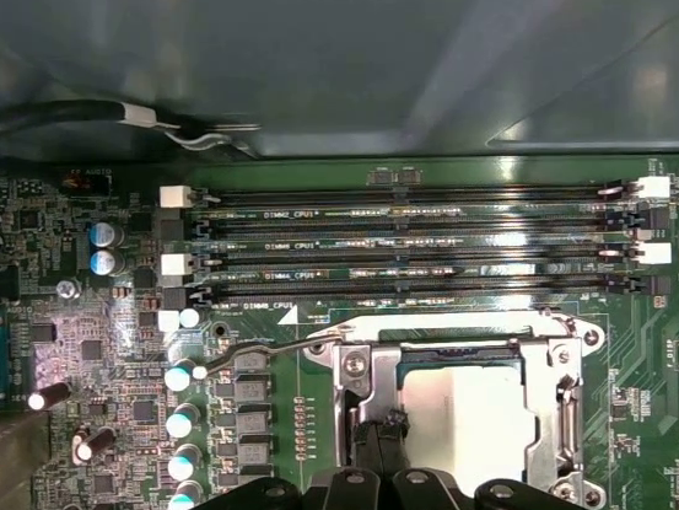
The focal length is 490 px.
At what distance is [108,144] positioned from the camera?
14.4cm

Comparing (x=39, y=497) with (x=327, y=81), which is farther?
(x=39, y=497)

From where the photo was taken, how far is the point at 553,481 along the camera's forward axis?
0.160 meters

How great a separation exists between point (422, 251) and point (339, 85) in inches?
2.94

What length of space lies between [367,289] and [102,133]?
92mm

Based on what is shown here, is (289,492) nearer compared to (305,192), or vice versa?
(289,492)

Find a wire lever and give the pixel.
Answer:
[248,348]

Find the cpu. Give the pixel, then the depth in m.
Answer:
(469,415), 0.159 m

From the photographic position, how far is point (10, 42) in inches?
3.16

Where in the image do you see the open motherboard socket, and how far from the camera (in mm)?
(567,396), 161 mm

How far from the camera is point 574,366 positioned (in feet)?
0.533

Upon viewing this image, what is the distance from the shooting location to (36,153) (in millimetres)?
143

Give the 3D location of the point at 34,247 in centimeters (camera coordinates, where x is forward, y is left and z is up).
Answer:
(16.3, 10.2, 0.2)

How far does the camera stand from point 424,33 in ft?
0.260

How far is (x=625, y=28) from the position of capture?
7.5 cm

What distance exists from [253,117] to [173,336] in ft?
0.262

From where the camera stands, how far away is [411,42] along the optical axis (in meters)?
0.082

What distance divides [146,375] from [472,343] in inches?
4.33

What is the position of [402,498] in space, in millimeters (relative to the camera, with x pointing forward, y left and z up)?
(99, -13, -50)

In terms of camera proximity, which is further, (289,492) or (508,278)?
(508,278)
